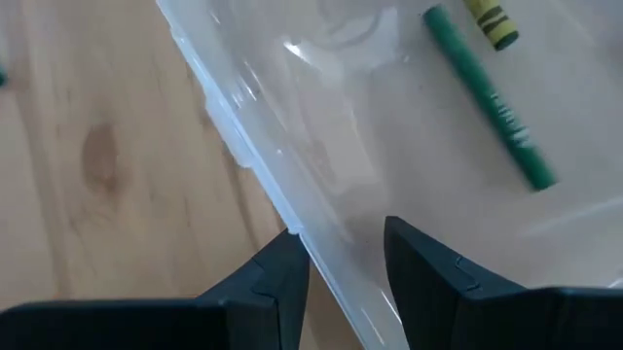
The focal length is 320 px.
Input: Before grasping the green crayon seen at (491, 97), what lateral and vertical alignment move is needed?
A) right: 5 centimeters, then up: 4 centimeters
B) left: 5 centimeters, then up: 4 centimeters
C) right: 5 centimeters, then down: 4 centimeters
D) left: 5 centimeters, then down: 4 centimeters
Output: A) right: 5 centimeters, then up: 4 centimeters
Input: Give the depth of the green crayon seen at (491, 97) relative to the camera.
A) 23 centimeters
B) 2 centimeters
C) 5 centimeters
D) 11 centimeters
Output: D) 11 centimeters
